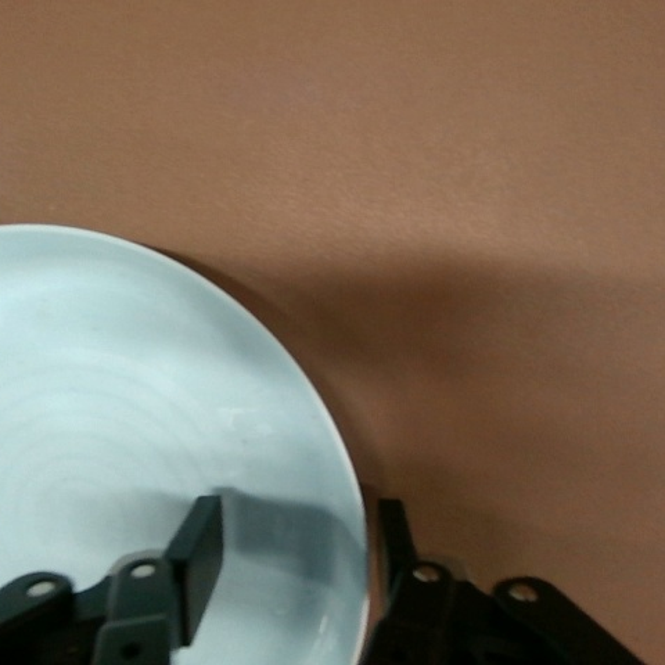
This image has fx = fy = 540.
1. Determine whether the plate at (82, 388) is within 1.3 inches of the end-effector fingertips. Answer in JSON.
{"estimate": false}
